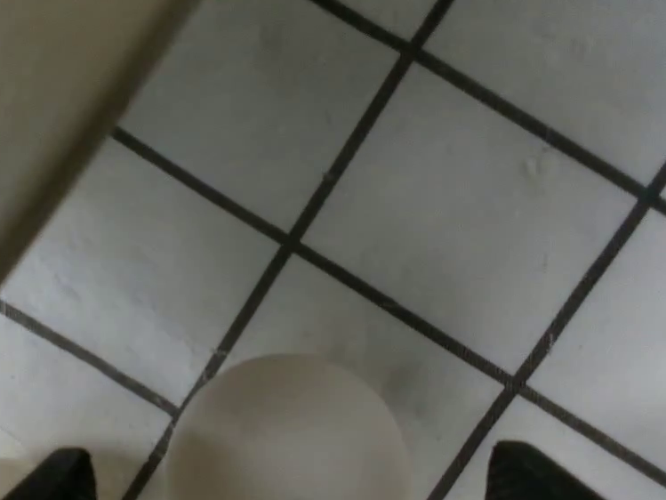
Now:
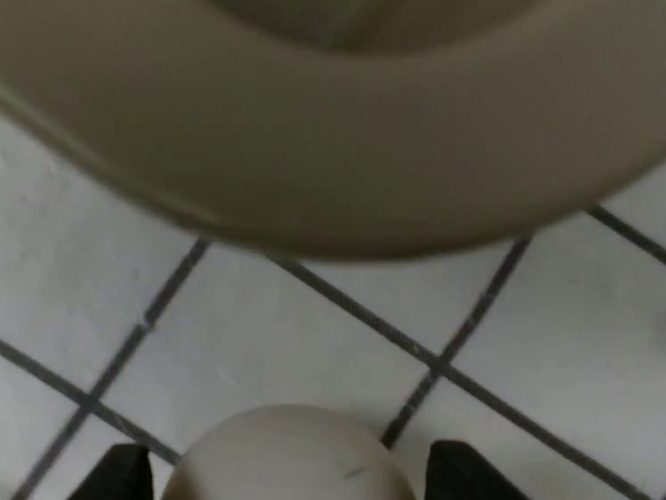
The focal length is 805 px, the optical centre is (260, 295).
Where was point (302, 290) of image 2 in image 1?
[55, 347]
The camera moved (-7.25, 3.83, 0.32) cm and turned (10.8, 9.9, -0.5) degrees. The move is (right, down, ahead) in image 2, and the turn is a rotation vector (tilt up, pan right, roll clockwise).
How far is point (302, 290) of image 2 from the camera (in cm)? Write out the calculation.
Same point in image 1: (55, 347)
Lens distortion: small
Corrected for the turn = (55, 347) rotated by (-10.8, -9.9, 0.5) degrees = (-113, 509)
Disparity in x = -113 − 302 = -415 px
Pixels from centre = -113 − 260 = -373 px
Depth = (focal length × move right − pixels from centre × move ahead) ÷ disparity = (805 × (-7.25) − (-373) × 0.32) ÷ (-415) = (-5836.25 − (-119.36)) ÷ (-415) = -5716.89 ÷ (-415) = 13.8 cm
